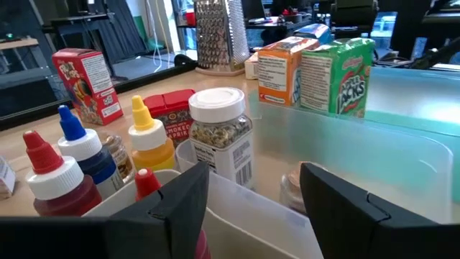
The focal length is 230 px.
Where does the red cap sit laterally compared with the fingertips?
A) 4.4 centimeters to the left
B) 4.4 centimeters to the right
A)

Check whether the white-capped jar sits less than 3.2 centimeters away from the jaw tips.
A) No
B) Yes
A)

